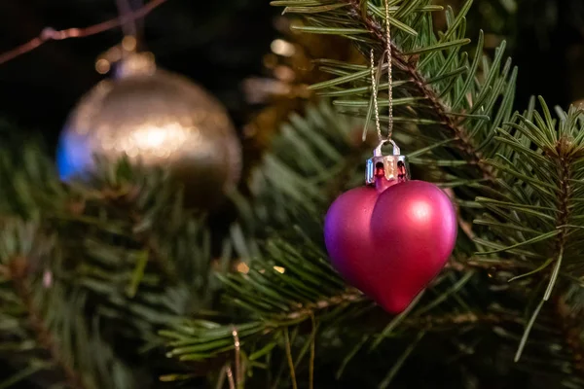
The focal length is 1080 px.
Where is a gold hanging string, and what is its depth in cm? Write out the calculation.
Position in the image: (237, 356)
Opposite edges: (235, 326), (238, 387)
Apparent span = √((238 - 235)² + (387 - 326)²) = 61 px
True span ≈ 2.0 cm
Depth = focal length · true span / apparent span = 1080 · 2.0 / 61 = 35.4 cm
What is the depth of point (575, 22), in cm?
49.2
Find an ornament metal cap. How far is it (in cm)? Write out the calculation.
Position in the image: (387, 164)
Opposite edges: (367, 165), (407, 164)
Apparent span = √((407 - 367)² + (165 - 164)²) = 40 px
True span ≈ 1.2 cm
Depth = focal length · true span / apparent span = 1080 · 1.2 / 40 = 32.4 cm
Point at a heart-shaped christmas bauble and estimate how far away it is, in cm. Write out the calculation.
Position in the image: (391, 239)
Opposite edges: (333, 264), (455, 212)
Apparent span = √((455 - 333)² + (264 - 212)²) = 133 px
True span ≈ 3.9 cm
Depth = focal length · true span / apparent span = 1080 · 3.9 / 133 = 31.7 cm
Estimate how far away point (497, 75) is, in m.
0.352
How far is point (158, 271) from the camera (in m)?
0.457
